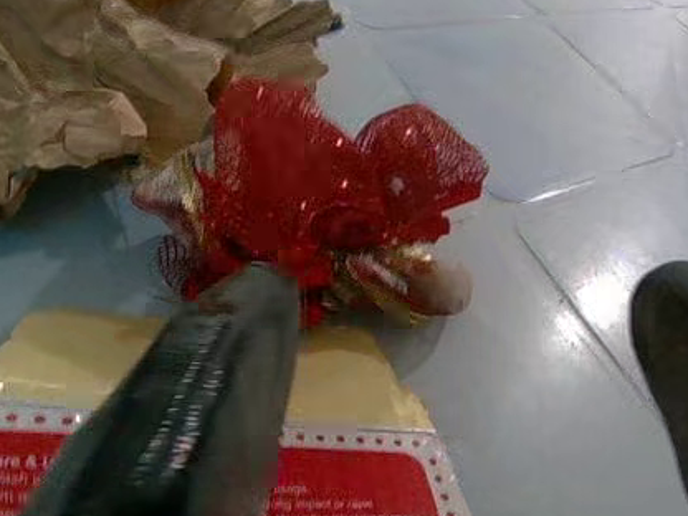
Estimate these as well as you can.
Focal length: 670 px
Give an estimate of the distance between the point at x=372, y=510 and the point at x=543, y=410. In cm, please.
5.5

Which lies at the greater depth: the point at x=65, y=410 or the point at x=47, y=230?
point at x=47, y=230

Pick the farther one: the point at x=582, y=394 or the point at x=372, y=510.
point at x=582, y=394

